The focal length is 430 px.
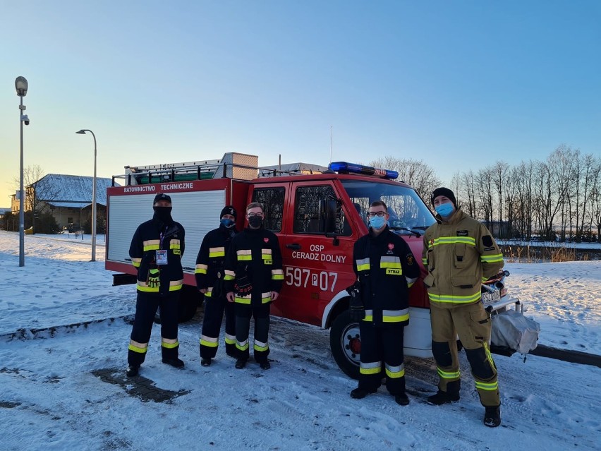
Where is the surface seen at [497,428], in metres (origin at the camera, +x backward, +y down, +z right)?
(-3.61, 1.72, 1.67)

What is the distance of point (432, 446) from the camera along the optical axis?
3281mm

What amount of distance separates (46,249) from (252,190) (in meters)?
21.3

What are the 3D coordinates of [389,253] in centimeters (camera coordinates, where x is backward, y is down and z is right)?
(-411, 27, 86)

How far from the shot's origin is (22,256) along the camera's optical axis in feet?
46.4

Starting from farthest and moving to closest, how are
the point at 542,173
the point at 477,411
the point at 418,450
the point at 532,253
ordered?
the point at 542,173, the point at 532,253, the point at 477,411, the point at 418,450

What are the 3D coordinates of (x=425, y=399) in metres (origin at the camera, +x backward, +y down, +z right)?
(-4.18, 1.71, 1.22)

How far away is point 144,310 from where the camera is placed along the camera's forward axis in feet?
16.0

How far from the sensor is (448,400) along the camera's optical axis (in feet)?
13.5

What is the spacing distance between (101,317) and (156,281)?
2622 millimetres

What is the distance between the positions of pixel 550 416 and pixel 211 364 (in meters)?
3.55

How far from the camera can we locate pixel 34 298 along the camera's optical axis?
8281 millimetres

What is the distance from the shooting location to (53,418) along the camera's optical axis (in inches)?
142

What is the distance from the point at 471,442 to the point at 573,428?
1017mm

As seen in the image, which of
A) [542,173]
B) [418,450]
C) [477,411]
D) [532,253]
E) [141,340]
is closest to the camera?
[418,450]

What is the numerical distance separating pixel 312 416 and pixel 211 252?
90.2 inches

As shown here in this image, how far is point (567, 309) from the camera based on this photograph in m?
8.07

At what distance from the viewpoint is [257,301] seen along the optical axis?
4.90 meters

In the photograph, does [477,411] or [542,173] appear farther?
[542,173]

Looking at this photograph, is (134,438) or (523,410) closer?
(134,438)

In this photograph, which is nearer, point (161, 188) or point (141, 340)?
point (141, 340)

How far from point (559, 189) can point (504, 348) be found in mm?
56385

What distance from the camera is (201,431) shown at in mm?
3449
